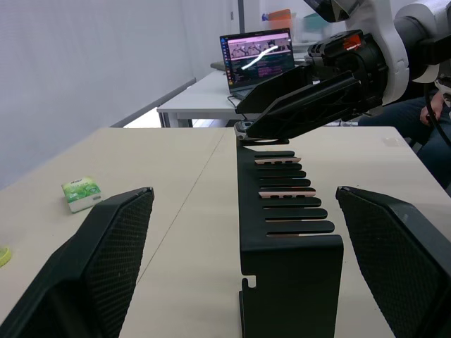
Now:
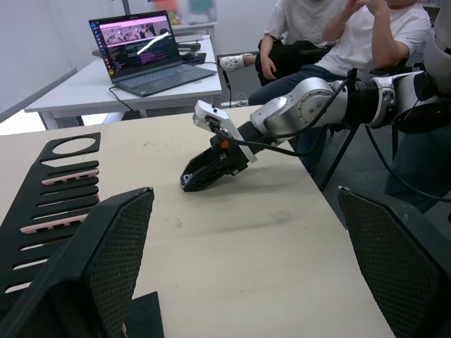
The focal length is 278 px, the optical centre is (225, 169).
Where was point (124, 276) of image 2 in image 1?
on the gripper
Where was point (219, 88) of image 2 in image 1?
hidden
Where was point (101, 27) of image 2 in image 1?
[228, 42]
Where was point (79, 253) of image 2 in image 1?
on the gripper
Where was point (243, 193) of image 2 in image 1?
hidden
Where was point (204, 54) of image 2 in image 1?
hidden
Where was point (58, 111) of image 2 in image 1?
[181, 113]
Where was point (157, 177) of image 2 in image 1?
hidden
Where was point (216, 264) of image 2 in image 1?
hidden
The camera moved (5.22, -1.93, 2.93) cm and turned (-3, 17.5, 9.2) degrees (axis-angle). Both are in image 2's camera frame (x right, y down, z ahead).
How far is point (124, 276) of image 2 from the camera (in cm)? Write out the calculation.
In image 1: it moves with the camera, so can't triangulate
Estimated depth ≈ 7.5 cm
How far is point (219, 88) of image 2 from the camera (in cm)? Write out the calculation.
In image 1: hidden, so can't triangulate
Estimated depth ≈ 95.4 cm
